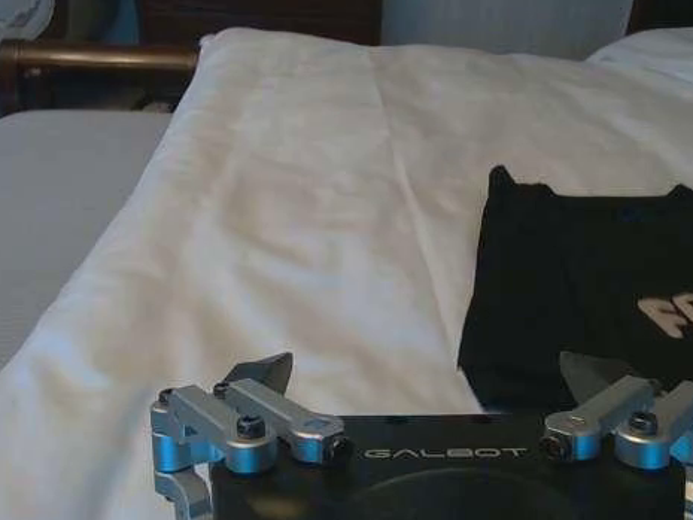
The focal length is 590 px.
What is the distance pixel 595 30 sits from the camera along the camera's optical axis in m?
3.36

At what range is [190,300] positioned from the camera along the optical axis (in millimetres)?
453

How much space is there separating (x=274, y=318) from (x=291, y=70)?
0.78m

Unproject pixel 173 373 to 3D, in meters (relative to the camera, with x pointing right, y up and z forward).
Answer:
(-0.108, -0.071, 0.382)

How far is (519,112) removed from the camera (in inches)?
36.29

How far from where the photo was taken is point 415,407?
0.36 m

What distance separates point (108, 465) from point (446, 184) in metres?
0.45

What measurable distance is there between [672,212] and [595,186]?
0.312 ft

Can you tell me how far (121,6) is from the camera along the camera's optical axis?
9.940ft

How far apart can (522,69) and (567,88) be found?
0.18 metres

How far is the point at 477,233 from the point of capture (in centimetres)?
54.8

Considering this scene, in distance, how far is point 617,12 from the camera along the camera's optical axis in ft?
10.88

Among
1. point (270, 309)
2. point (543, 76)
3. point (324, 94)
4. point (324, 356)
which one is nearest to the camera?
point (324, 356)

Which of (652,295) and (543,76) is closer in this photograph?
(652,295)

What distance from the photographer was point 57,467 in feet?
1.04

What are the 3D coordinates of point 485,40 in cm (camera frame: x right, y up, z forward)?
(81.8, 129.5, 334.9)

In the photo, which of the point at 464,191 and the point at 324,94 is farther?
the point at 324,94

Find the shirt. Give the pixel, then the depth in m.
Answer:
(662, 297), 0.479 m
